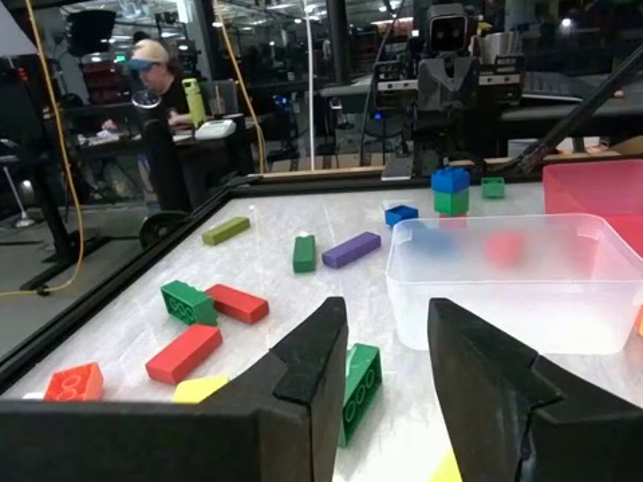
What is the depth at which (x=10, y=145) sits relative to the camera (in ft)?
8.351

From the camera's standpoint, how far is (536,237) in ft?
1.332

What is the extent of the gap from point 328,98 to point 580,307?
951 millimetres

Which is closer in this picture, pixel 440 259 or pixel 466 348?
pixel 466 348

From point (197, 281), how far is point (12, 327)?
8.349 feet

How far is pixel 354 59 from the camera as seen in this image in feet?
3.752

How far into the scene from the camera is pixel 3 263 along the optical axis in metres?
3.365

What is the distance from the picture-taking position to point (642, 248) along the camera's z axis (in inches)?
14.97

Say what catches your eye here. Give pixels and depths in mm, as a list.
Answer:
- green block [361,388]: 291 mm

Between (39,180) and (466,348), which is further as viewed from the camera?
(39,180)

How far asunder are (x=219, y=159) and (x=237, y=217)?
1535 mm

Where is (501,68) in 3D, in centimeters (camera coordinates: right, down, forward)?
(23.5, -22.5, 55.7)

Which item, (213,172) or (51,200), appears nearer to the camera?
(213,172)

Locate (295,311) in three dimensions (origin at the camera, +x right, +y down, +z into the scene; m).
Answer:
(-0.025, 0.070, 0.431)

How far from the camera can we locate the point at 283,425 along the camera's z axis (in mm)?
49

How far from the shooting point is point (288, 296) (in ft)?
1.500

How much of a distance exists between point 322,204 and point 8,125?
2.566 metres

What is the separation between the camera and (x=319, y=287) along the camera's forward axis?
46.6 cm
